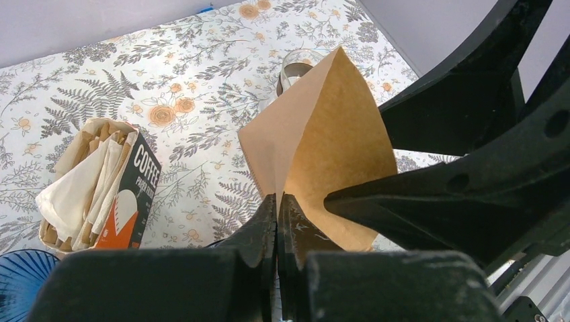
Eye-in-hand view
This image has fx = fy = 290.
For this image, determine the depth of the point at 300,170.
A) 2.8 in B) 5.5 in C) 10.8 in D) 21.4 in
B)
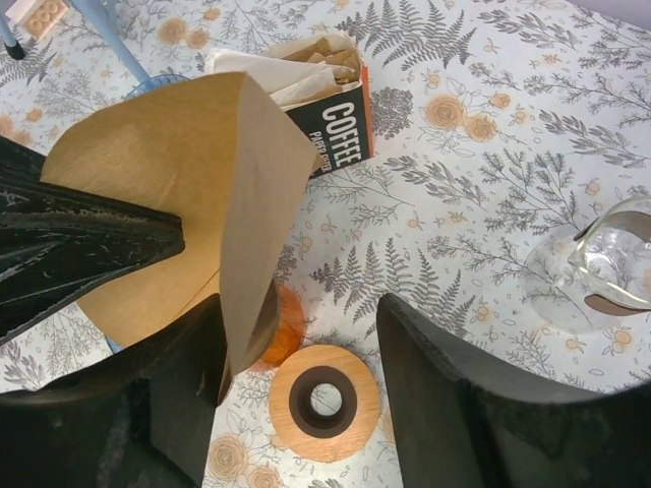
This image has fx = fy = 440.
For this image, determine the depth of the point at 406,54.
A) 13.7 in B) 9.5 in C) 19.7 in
C)
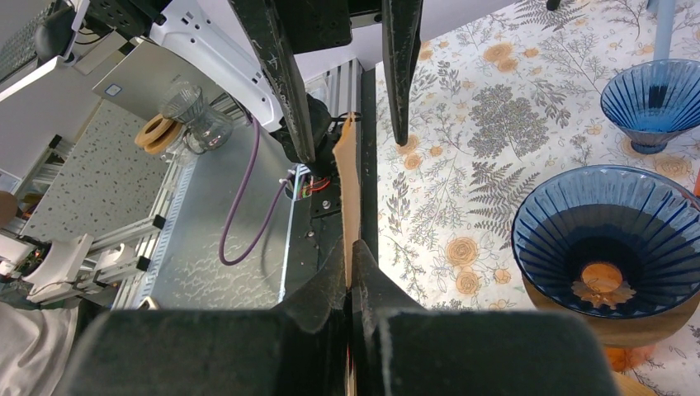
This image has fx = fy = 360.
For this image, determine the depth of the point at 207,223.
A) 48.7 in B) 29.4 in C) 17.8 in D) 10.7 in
B)
